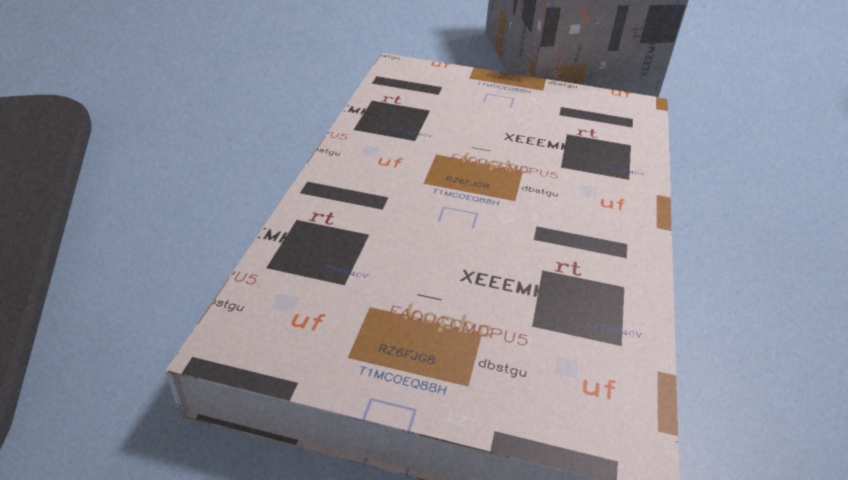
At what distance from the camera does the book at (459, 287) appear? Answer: 22.9 cm
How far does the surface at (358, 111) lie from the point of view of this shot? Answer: 31.1 cm
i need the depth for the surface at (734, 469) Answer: 21.0 cm
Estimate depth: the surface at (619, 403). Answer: 19.7 cm
